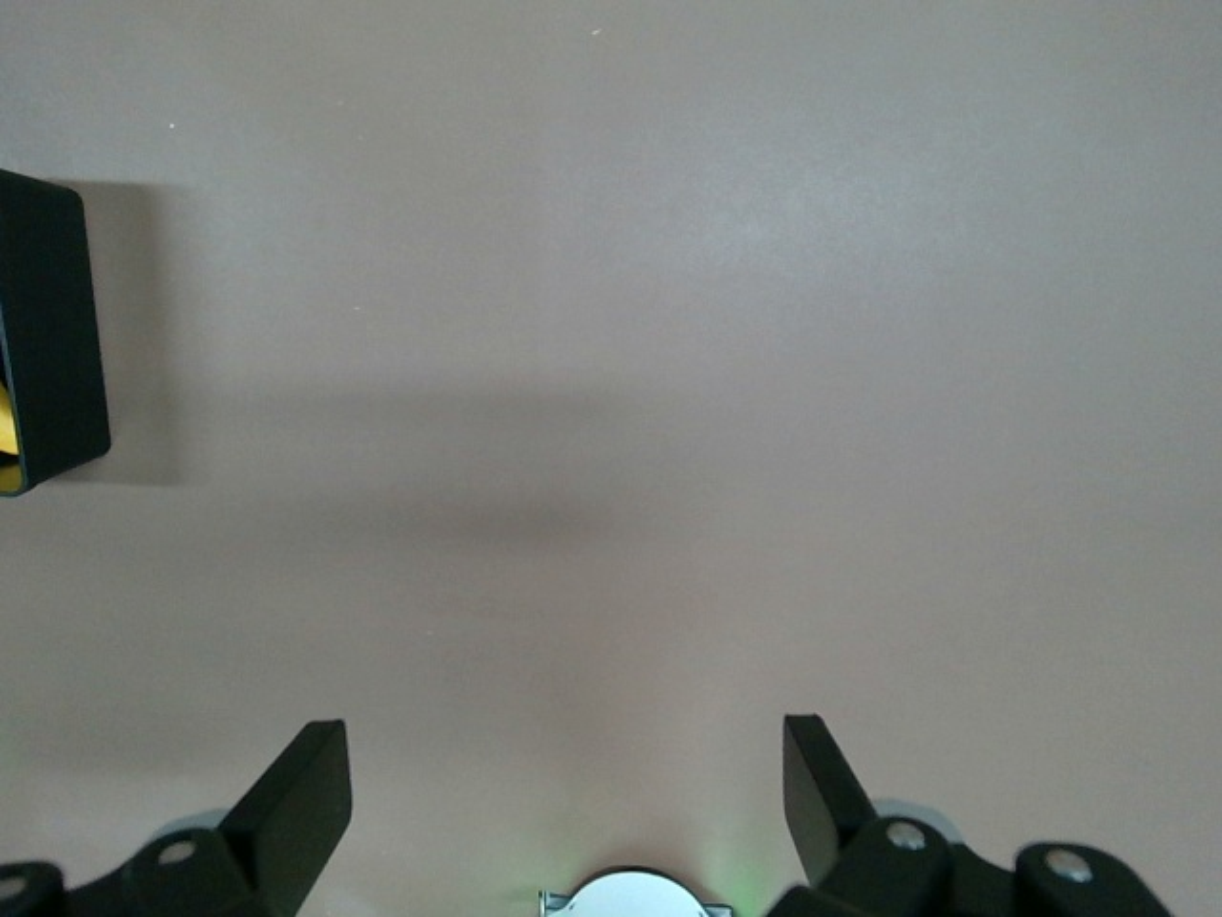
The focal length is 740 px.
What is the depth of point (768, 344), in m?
0.59
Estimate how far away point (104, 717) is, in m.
0.72
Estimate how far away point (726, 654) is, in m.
0.65
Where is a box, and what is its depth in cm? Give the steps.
Position in the image: (50, 325)
Opposite edges: (55, 184), (55, 476)
Apparent size = 476 - 184 = 292 px
Real size: about 23.0 cm
Distance from the camera = focal length * real size / apparent size = 740 * 23.0 / 292 = 58.3 cm
